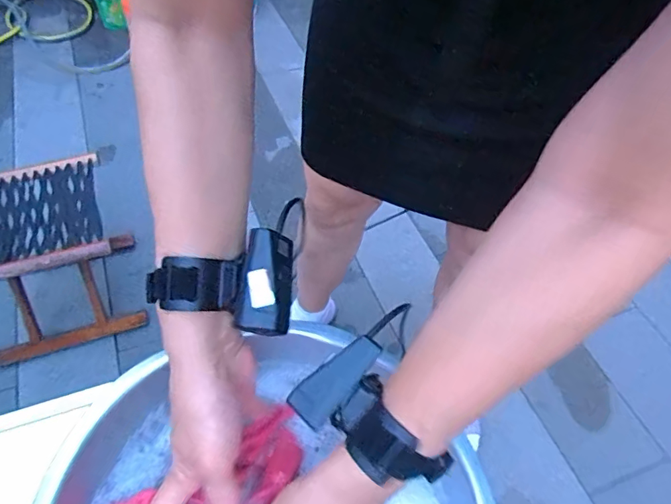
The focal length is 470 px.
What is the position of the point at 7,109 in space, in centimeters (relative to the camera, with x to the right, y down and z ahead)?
(-112.2, -48.8, 154.5)

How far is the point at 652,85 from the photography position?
0.195 meters

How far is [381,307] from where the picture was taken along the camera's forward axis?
4.022ft

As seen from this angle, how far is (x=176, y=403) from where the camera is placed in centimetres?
30.8

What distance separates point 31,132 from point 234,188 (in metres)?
1.566

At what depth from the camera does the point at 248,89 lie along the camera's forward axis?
0.332 metres

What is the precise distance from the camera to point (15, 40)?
187.4cm

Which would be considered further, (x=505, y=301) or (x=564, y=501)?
(x=564, y=501)

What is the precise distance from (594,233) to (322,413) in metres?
0.190

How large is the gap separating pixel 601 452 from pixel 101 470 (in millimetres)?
1017

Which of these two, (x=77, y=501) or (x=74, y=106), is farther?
(x=74, y=106)

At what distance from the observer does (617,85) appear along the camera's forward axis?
222 mm

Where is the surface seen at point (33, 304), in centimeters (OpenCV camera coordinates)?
(-68.0, 11.8, 101.9)

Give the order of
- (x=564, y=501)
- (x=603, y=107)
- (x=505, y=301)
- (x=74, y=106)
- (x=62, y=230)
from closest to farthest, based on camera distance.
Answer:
(x=603, y=107) < (x=505, y=301) < (x=62, y=230) < (x=564, y=501) < (x=74, y=106)

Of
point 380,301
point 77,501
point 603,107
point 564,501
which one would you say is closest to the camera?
point 603,107

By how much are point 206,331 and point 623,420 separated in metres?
1.084

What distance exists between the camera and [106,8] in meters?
1.894

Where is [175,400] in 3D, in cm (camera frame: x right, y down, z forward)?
(-10.8, 9.9, 30.8)

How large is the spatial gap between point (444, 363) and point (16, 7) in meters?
2.563

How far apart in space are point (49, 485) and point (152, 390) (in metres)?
0.094

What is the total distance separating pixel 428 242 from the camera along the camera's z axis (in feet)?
4.458

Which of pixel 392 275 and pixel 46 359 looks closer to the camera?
pixel 46 359

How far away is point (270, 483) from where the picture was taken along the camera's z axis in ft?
1.213
